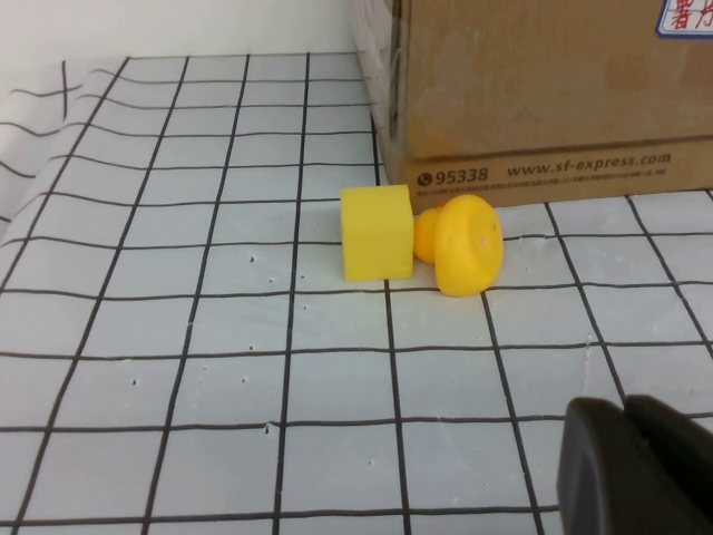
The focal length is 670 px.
Is the surface at (19, 161) further back in the scene than the surface at (37, 359)? (Y/N) Y.
How far back from the lens is the surface at (643, 235)? A rough figure will do. Don't use digits. Fifteen inches.
depth from camera for the surface at (77, 96)
A rough figure will do. Don't use digits. Twenty-one inches.
